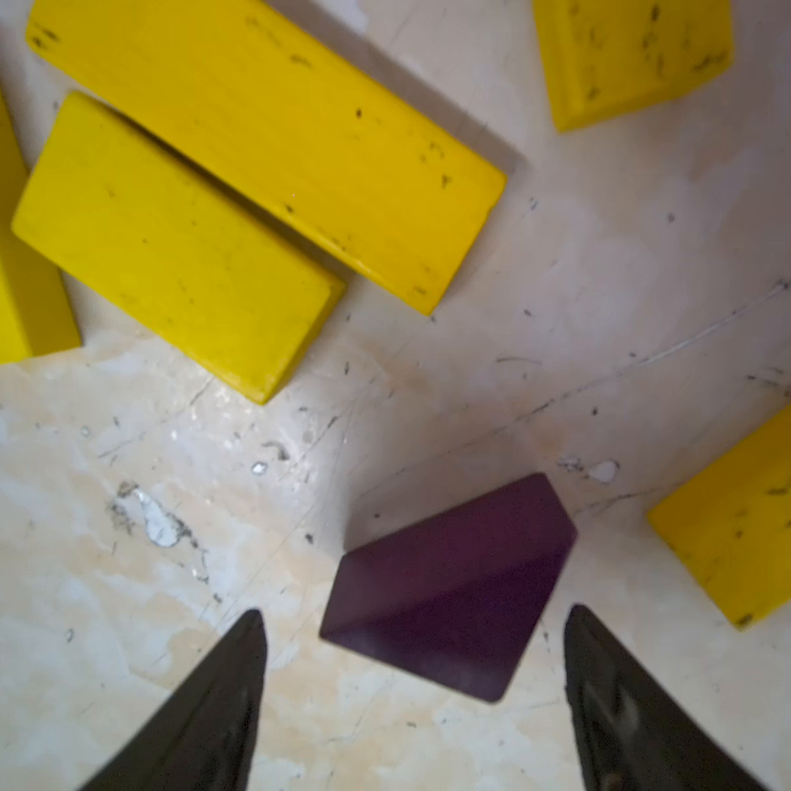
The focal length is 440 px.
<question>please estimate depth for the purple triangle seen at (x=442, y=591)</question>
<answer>Roughly 91 millimetres.</answer>
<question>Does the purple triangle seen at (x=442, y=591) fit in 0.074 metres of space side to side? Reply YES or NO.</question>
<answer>YES</answer>
